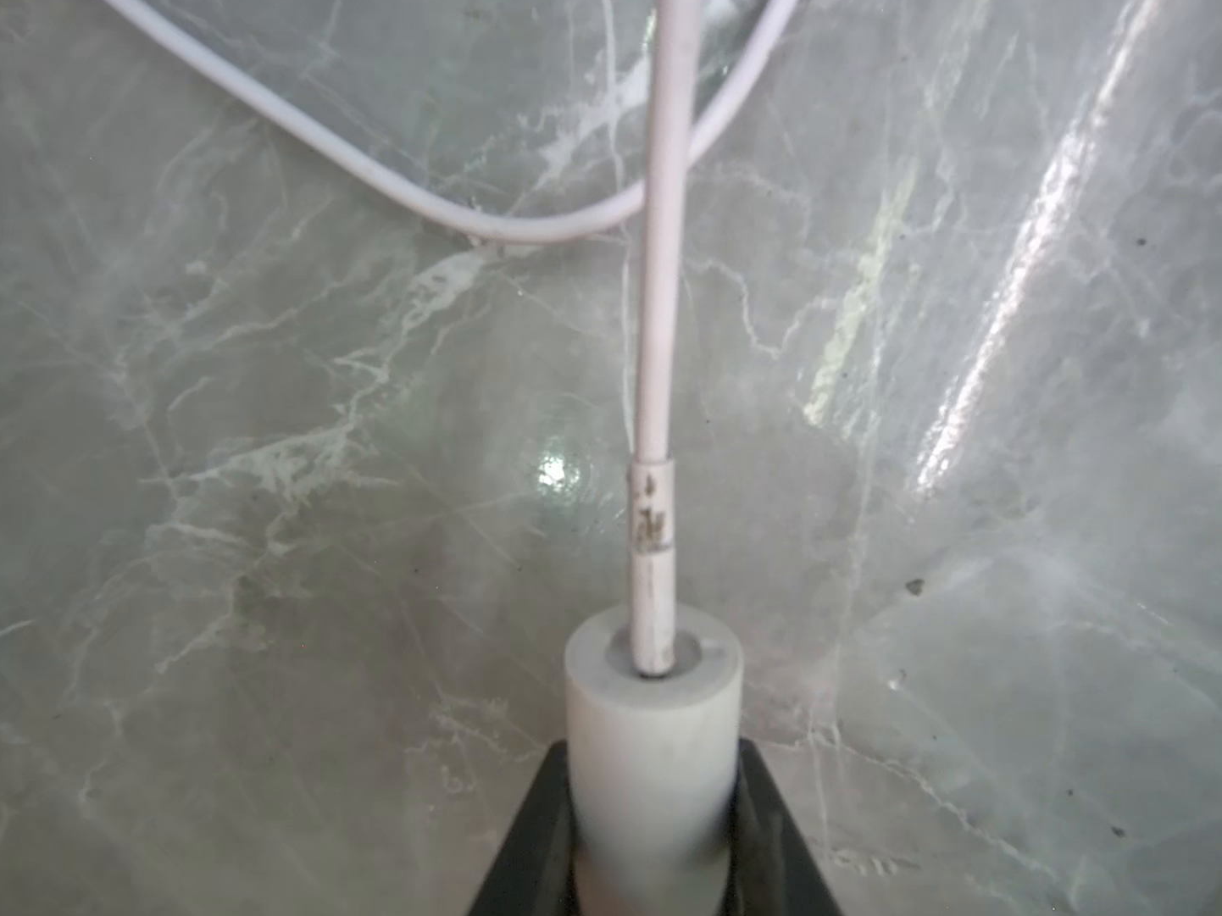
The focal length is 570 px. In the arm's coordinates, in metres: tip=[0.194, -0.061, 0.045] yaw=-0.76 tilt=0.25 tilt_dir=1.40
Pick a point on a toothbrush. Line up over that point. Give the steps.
Toothbrush: at (651, 705)
Where the gripper would land: (656, 769)
Error right in the picture ≈ 0.002 m
Error up in the picture ≈ 0.028 m
Picture right, in the arm's axes = (cos(yaw), sin(yaw)) = (cos(-0.76), sin(-0.76)) = (0.725, -0.689)
Picture up, in the arm's axes = (-sin(yaw), cos(yaw)) = (0.689, 0.725)
Move = error right × picture right + error up × picture up = 0.002 × (0.725, -0.689) + 0.028 × (0.689, 0.725) = (0.021, 0.019) m
New position = tip + move = (0.194, -0.061) + (0.021, 0.019) = (0.215, -0.042) m
Length of the move = √(0.021² + 0.019²) = 0.028 m
Lined up to begin with (within 0.02 m)? 0.028 ≥ 0.02, so no
